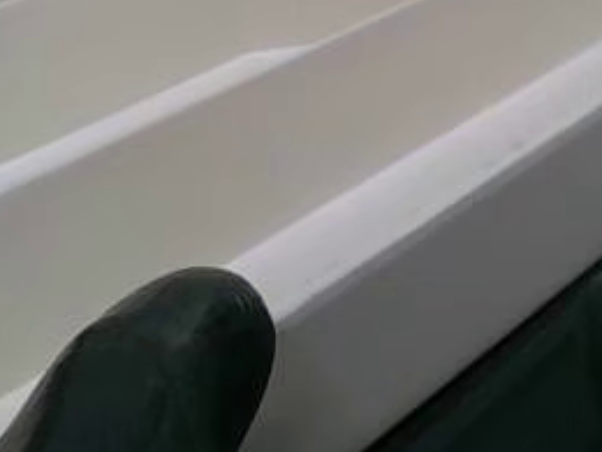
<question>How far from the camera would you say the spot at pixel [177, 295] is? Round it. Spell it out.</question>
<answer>Nine centimetres.</answer>
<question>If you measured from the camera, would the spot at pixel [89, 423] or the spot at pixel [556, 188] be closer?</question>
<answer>The spot at pixel [89, 423].</answer>
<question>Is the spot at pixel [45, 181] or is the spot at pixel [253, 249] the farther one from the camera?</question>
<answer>The spot at pixel [253, 249].</answer>
